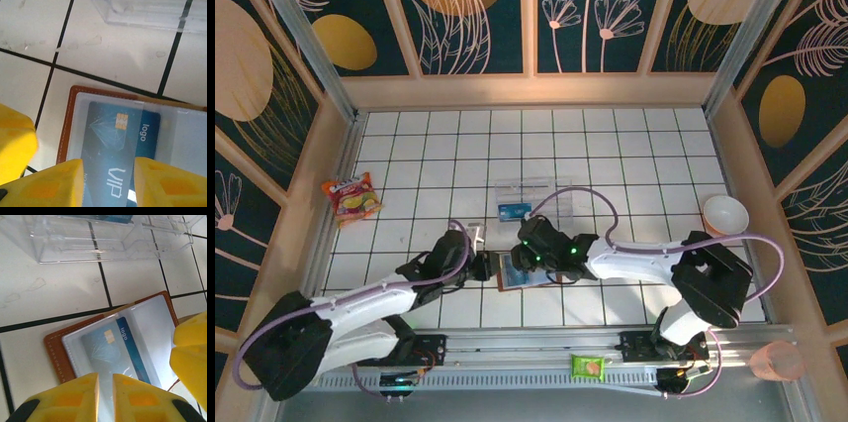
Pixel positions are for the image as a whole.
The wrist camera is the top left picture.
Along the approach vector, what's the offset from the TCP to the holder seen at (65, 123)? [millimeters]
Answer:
73 millimeters.
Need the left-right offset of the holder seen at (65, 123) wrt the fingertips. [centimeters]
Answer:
Left: 3.5 centimeters.
